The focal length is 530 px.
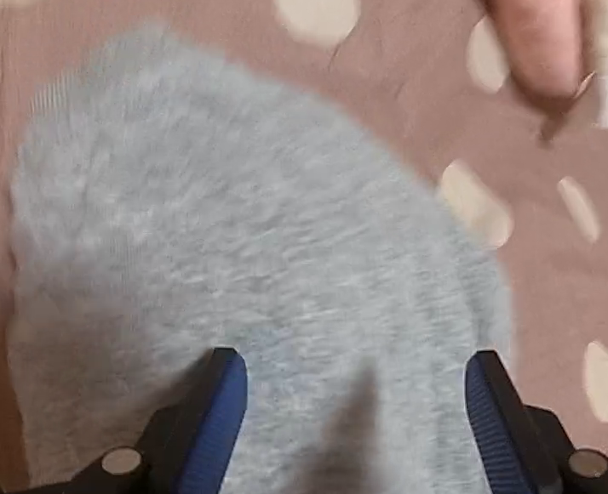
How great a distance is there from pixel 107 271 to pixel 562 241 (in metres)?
0.382

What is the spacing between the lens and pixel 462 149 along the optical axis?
367 millimetres

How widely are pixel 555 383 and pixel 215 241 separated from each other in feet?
0.906

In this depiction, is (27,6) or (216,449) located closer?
(216,449)

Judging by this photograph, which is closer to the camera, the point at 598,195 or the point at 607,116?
the point at 607,116

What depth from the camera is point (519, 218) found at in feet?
1.233

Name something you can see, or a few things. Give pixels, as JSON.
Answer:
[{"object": "folded grey garment", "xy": [243, 271]}]

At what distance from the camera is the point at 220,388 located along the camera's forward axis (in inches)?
4.43

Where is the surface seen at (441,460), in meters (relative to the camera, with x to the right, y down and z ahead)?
(0.050, 0.082, 0.182)

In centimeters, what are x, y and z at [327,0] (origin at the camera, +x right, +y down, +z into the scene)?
(1.3, -16.6, 32.5)

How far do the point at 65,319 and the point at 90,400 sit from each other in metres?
0.023

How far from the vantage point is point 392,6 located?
354mm

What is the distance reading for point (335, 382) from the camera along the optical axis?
0.526ft

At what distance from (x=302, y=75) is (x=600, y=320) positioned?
1.036 ft

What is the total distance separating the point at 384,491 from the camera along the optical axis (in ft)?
0.513

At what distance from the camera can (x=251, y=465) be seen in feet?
0.457

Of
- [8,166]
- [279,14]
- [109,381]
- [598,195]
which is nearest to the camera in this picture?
[109,381]

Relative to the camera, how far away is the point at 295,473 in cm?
14.5
